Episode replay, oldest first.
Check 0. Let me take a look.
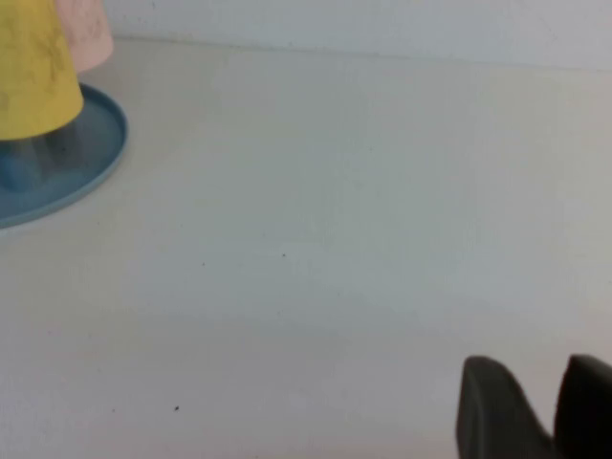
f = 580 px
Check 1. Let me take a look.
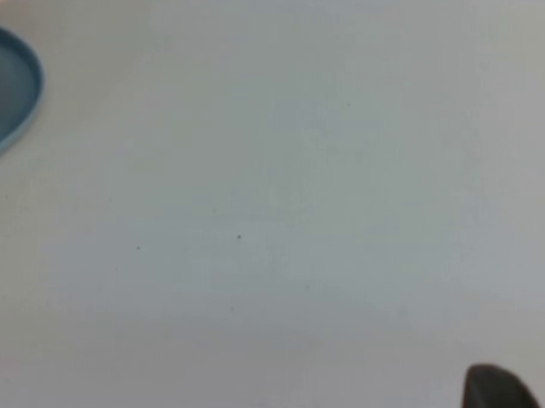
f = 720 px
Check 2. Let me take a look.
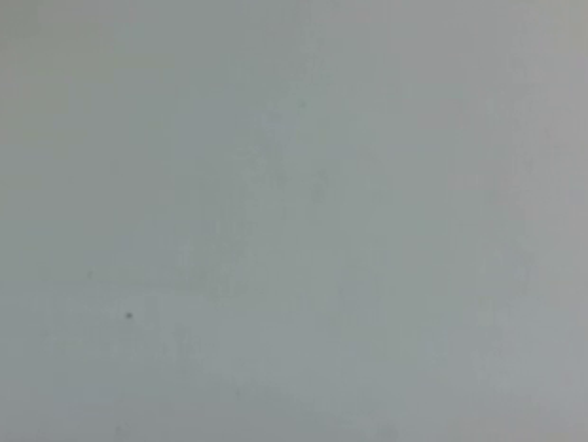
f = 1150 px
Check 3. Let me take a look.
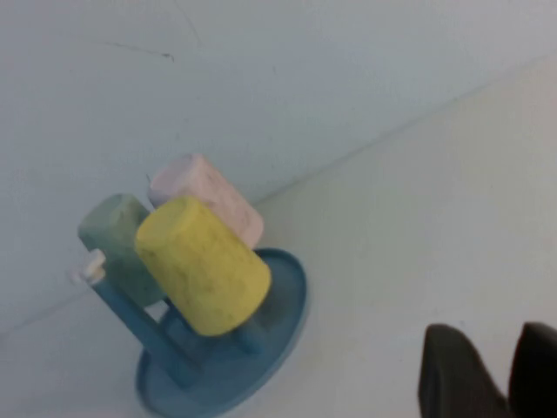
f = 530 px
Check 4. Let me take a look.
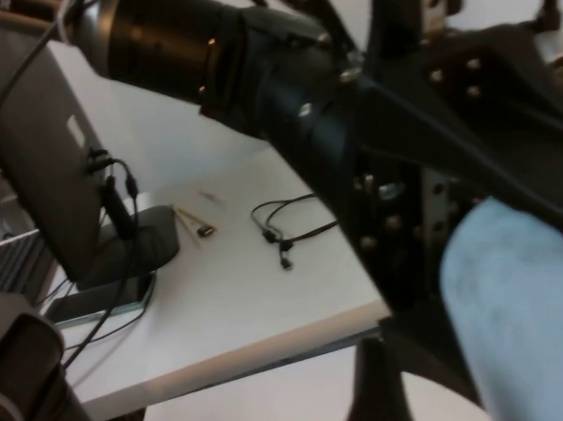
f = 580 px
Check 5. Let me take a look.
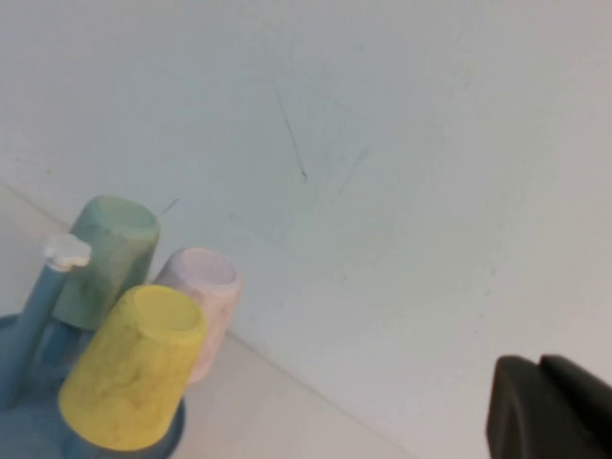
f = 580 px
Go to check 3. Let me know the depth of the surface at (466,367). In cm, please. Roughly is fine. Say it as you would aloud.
ten centimetres
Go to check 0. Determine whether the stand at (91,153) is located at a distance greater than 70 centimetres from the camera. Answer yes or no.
no
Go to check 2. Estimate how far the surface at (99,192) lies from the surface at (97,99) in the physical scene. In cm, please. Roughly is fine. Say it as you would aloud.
five centimetres
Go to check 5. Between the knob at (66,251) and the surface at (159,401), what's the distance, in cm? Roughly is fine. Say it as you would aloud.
twelve centimetres
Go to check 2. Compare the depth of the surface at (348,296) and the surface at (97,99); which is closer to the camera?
the surface at (348,296)
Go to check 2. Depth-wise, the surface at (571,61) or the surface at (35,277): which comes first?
the surface at (35,277)
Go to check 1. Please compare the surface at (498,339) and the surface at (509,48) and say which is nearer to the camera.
the surface at (498,339)
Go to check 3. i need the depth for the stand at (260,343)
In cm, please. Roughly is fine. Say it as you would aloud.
forty-three centimetres
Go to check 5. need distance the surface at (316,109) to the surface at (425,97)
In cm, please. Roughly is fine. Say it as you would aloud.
nine centimetres
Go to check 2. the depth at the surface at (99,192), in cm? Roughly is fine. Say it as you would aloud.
thirty-seven centimetres
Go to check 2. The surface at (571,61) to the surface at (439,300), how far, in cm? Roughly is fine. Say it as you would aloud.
fifteen centimetres
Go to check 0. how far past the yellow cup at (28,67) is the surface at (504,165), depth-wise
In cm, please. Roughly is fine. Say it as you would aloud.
eleven centimetres
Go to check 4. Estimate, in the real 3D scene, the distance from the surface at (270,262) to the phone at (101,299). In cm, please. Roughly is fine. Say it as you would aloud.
twenty-four centimetres
